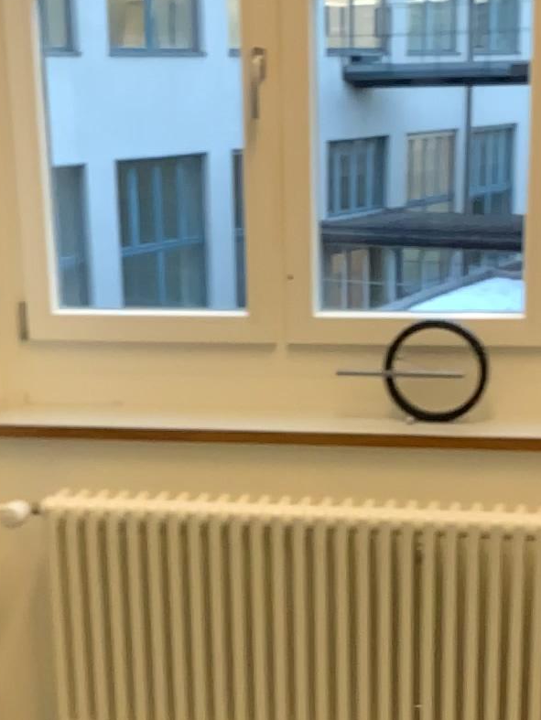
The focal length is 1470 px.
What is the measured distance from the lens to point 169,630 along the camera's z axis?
319cm

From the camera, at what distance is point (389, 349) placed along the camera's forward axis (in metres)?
3.28

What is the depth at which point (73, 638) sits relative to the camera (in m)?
3.25

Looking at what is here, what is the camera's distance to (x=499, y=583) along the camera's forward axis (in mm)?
3049

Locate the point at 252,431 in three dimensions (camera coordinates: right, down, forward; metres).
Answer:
(-0.04, 0.16, 3.25)

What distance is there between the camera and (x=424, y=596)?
10.1 ft

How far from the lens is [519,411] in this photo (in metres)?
3.21

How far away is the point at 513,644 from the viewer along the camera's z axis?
3.08 metres

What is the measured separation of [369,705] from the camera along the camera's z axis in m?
3.16

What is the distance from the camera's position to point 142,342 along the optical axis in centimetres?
343
